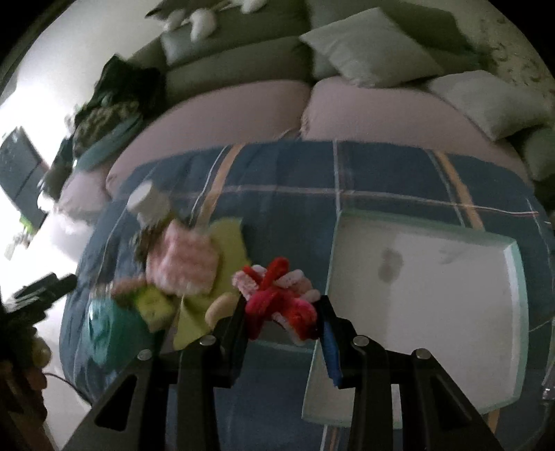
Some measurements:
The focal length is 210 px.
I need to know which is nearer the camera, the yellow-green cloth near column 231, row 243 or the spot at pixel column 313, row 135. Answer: yellow-green cloth near column 231, row 243
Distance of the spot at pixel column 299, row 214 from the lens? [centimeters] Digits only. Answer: 29.2
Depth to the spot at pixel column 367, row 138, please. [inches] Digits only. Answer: 15.4
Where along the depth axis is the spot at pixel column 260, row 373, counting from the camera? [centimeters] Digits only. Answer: 19.7
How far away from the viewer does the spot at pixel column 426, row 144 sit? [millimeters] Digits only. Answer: 355
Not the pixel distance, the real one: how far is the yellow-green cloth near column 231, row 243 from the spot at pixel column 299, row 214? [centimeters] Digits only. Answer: 10.1
